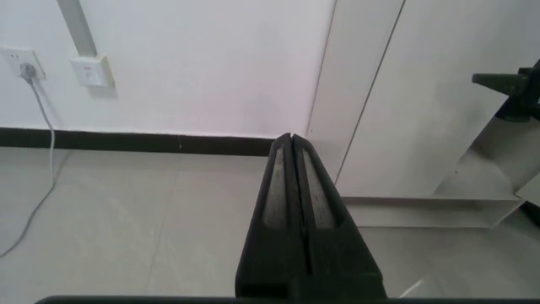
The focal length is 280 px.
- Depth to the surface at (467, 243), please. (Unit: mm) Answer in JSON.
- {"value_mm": 641}
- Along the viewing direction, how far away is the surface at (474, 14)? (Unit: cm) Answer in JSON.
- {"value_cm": 32}
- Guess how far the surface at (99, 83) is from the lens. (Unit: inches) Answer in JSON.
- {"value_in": 22}
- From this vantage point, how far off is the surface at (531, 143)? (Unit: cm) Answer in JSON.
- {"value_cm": 55}
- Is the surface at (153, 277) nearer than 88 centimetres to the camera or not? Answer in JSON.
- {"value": true}
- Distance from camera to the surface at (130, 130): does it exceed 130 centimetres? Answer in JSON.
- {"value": false}
